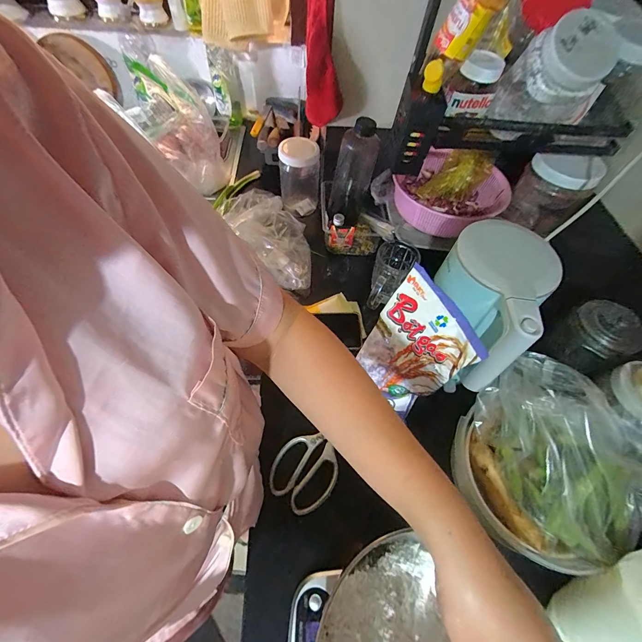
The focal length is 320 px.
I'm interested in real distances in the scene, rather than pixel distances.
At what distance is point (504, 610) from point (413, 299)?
348mm

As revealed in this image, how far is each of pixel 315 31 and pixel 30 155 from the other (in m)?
0.597

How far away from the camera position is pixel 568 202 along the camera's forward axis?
557 millimetres

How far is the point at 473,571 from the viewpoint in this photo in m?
0.207

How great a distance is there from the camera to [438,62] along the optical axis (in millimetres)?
418

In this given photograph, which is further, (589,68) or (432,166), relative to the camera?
(432,166)

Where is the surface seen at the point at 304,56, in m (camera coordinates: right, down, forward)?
(-0.047, -0.741, 0.902)

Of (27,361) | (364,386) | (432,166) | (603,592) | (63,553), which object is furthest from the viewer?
(432,166)

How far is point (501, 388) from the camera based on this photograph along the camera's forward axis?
42.2cm

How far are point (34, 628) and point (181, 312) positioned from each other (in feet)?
0.503

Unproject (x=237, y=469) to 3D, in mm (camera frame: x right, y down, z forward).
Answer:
(-71, 127, 274)

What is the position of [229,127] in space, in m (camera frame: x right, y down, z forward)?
(-0.282, -0.601, 0.997)

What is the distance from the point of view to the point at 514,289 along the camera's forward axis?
0.369 m

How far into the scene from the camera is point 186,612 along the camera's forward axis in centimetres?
34.8

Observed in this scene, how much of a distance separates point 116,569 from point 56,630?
0.097ft

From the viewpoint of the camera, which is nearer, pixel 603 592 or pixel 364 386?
pixel 364 386

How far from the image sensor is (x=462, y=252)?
16.25 inches

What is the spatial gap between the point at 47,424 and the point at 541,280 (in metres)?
0.460

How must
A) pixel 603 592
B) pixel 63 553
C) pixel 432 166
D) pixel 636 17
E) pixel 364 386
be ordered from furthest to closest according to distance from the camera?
pixel 432 166
pixel 636 17
pixel 603 592
pixel 364 386
pixel 63 553

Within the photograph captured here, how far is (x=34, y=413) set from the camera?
0.140 m

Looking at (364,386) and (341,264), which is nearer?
(364,386)

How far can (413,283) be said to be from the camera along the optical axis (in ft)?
1.561

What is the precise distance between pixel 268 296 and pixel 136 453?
0.152 meters
